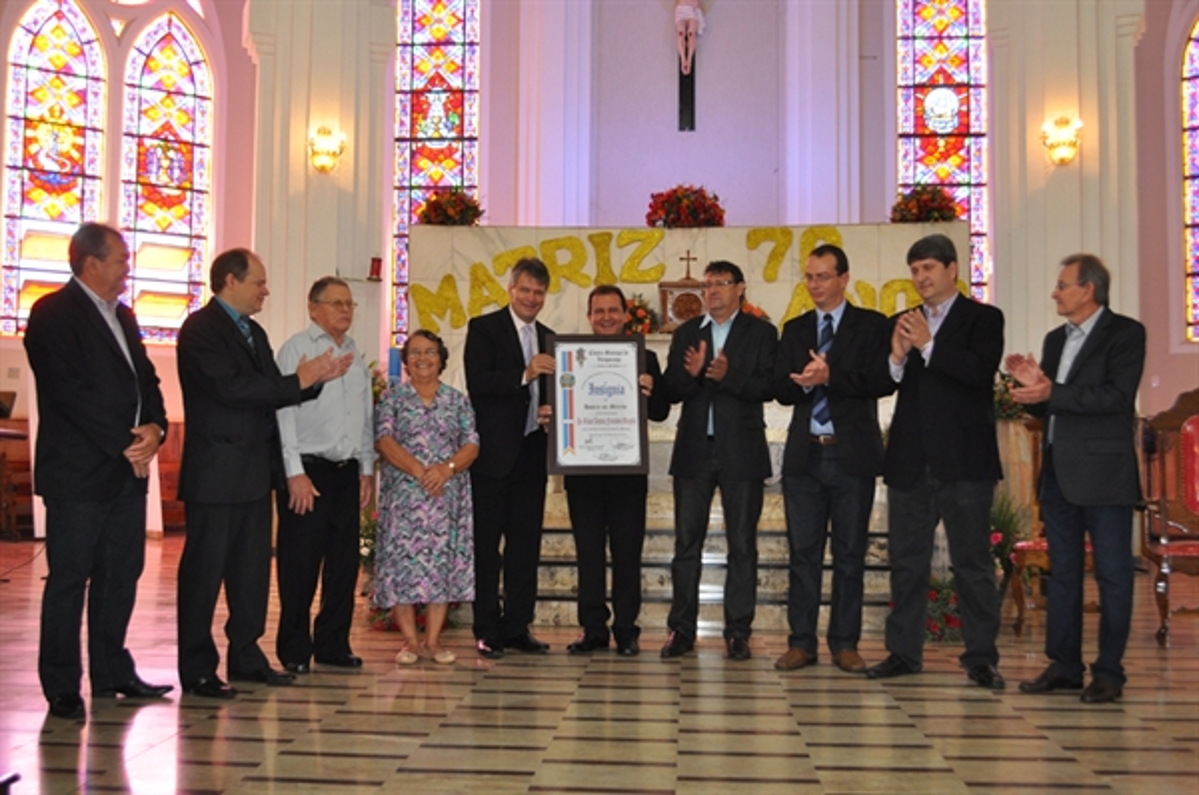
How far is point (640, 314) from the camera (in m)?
10.930
